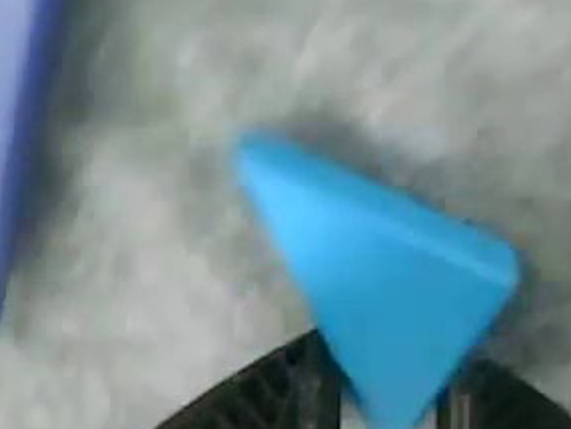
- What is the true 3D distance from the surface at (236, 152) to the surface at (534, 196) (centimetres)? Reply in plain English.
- Measured in 3D, the distance from the surface at (236, 152) to the surface at (534, 196) is 3.5 centimetres.
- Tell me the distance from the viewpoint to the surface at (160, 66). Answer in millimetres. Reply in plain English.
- From where the picture was taken, the surface at (160, 66) is about 104 millimetres away.
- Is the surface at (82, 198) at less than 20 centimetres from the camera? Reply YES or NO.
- YES
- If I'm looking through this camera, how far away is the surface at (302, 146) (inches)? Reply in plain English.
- The camera sees the surface at (302, 146) at a depth of 4.2 inches.
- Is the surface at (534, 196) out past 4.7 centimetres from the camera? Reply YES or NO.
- YES
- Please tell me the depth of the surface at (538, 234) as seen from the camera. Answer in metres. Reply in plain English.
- The z-distance from the camera to the surface at (538, 234) is 0.107 metres.
